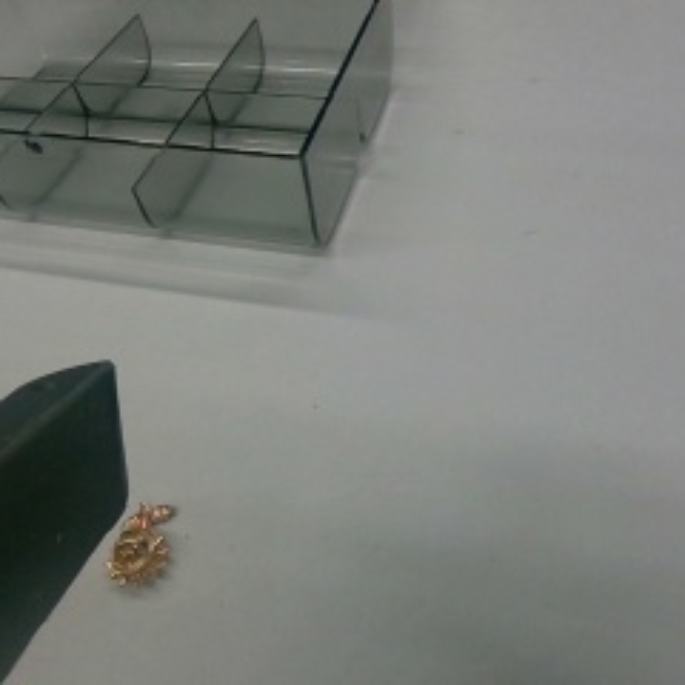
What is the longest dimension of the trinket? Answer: 20 millimeters
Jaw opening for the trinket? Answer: 14 millimeters
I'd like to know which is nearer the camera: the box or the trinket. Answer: the trinket
